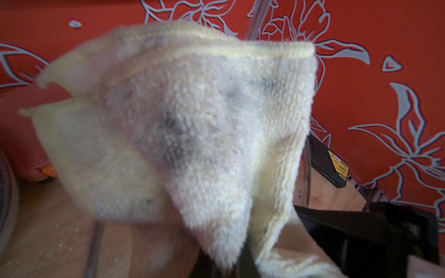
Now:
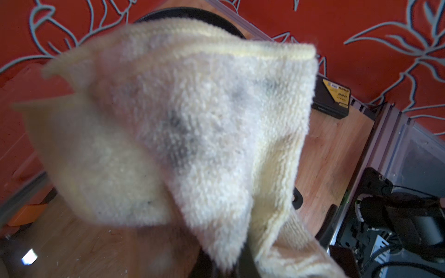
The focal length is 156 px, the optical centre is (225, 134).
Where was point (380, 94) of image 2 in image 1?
[373, 179]
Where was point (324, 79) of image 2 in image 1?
[329, 150]
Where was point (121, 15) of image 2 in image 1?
hidden
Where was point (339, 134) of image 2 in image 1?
[336, 201]
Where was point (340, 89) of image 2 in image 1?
[341, 163]
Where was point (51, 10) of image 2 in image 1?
hidden
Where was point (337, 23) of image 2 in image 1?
[345, 113]
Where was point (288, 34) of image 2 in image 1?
hidden
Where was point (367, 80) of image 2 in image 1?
[363, 164]
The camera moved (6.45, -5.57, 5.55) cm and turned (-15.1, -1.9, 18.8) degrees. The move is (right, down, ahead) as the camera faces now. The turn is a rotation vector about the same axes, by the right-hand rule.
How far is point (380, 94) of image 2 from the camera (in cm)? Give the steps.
Match in image 1: (373, 179)
Lens distortion: small
With the camera's turn undone = (373, 179) rotated by (15.1, 1.9, -18.8) degrees = (383, 86)
Shift in y = 86 - 94 = -8 px, too small to triangulate
Estimated depth ≈ 47.8 cm
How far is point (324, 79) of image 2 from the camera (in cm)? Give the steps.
Match in image 1: (329, 150)
Lens distortion: small
With the camera's turn undone = (329, 150) rotated by (15.1, 1.9, -18.8) degrees = (333, 72)
Shift in x = 333 - 324 = 9 px, too small to triangulate
Estimated depth ≈ 43.8 cm
